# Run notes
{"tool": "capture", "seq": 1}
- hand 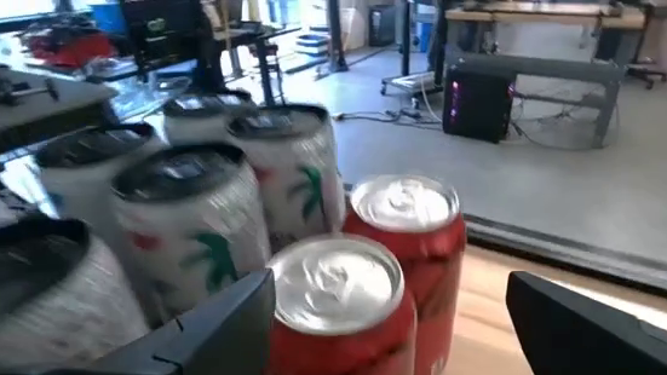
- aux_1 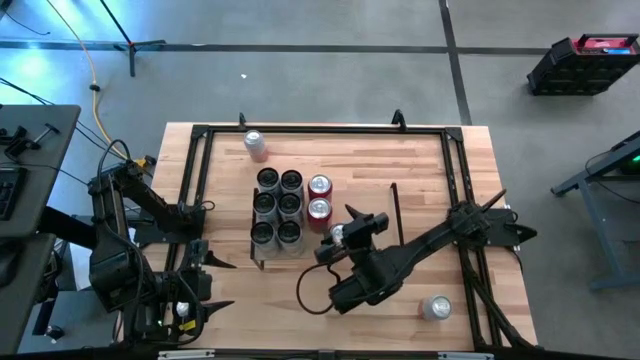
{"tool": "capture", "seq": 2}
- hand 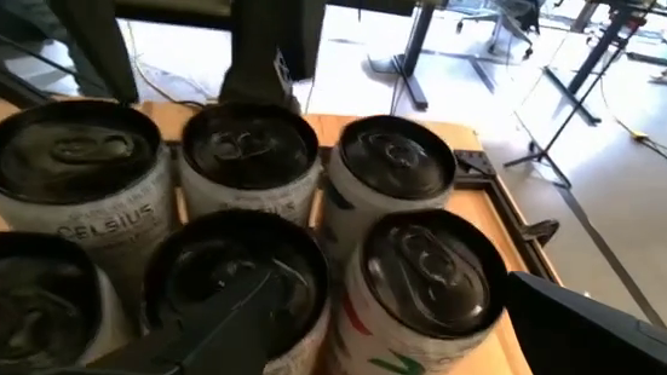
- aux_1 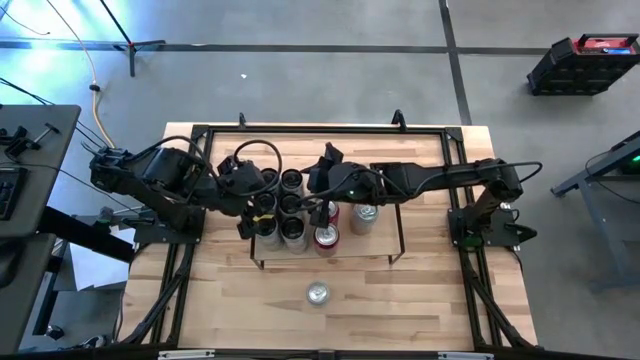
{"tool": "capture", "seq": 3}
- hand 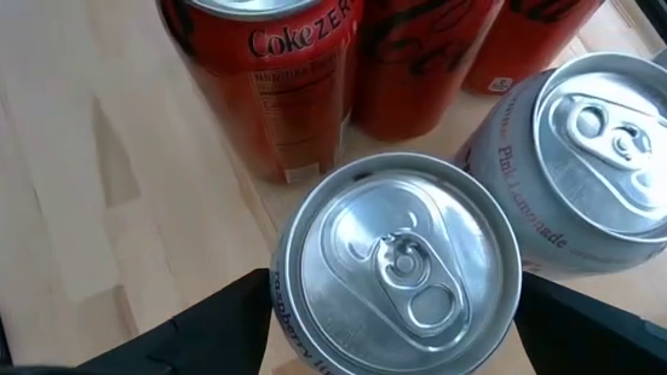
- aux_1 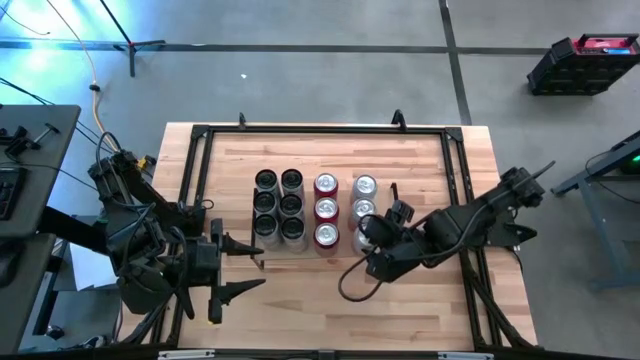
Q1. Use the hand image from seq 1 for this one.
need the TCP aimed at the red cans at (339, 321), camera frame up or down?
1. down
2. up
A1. 1.

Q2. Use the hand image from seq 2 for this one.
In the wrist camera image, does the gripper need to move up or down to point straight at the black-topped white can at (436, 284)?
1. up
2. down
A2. 2.

